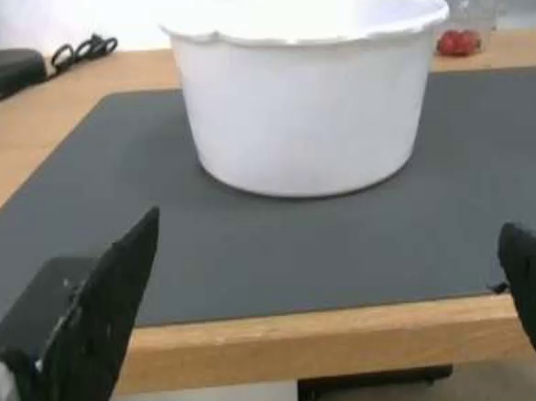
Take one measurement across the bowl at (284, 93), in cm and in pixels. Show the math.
Actual size ≈ 18.2 cm
Endpoints: (184, 98), (425, 87)
Size in the image = √((425 - 184)² + (98 - 87)²) = 241 px
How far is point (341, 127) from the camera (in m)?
0.302
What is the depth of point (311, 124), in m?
0.299
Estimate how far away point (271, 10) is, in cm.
45.9
